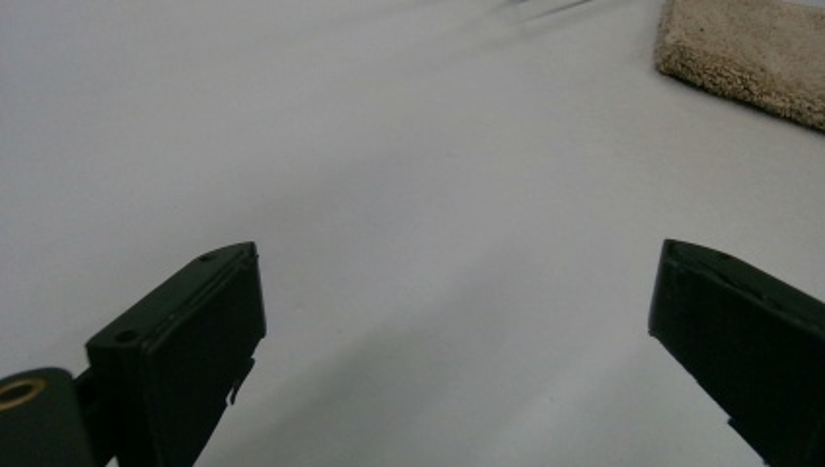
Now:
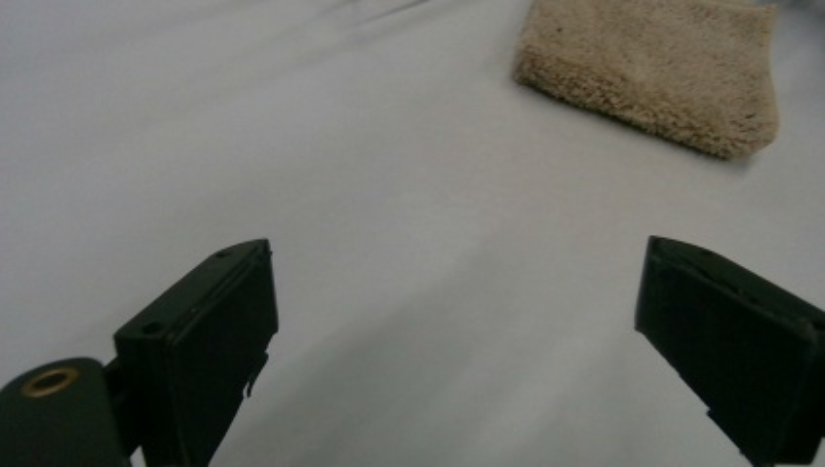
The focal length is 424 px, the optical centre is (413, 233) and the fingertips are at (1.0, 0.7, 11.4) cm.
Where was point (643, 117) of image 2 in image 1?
[779, 103]
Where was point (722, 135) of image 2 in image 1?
out of view
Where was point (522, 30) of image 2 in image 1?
[665, 28]
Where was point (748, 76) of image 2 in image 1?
out of view
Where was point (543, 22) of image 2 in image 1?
[686, 23]
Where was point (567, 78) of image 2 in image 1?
[711, 68]
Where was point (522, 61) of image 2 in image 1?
[671, 54]
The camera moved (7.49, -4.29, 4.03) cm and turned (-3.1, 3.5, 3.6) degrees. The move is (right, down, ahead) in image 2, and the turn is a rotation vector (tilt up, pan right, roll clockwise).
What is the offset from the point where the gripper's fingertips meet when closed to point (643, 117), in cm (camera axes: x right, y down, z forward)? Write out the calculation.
Match in image 1: (779, 103)
Lens distortion: small
Corrected for the turn = (779, 103) rotated by (3.1, -3.5, -3.6) degrees = (733, 63)
Parallax in x = 733 − 643 = 90 px
Pixels from centre = 733 − 413 = 320 px
Depth = (focal length × move right − pixels from centre × move ahead) / parallax = (424 × 7.49 − 320 × 4.03) / 90 = (3175.76 − 1289.6) / 90 = 1886.16 / 90 = 21.0 cm
Right of the camera = (x − centre x) × depth / focal length = (643 − 413) × 21.0 / 424 = 11.4 cm
Down from the camera = (y − centre y) × depth / focal length = (117 − 233) × 21.0 / 424 = -5.7 cm
Offset = (right, down, depth) − fingertips = (11.4, -5.7, 21.0) − (1.0, 0.7, 11.4) = (10.4, -6.4, 9.6) cm
Between the fingers? no
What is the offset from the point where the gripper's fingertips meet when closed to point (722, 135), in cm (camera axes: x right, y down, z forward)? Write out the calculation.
Match in image 1: out of view, so can't triangulate
Estimated depth ≈ 19.8 cm
Right of the camera ≈ 14.6 cm
Down from the camera ≈ -4.7 cm
Offset = (right, down, depth) − fingertips = (14.6, -4.7, 19.8) − (1.0, 0.7, 11.4) = (13.6, -5.4, 8.4) cm
Between the fingers? no
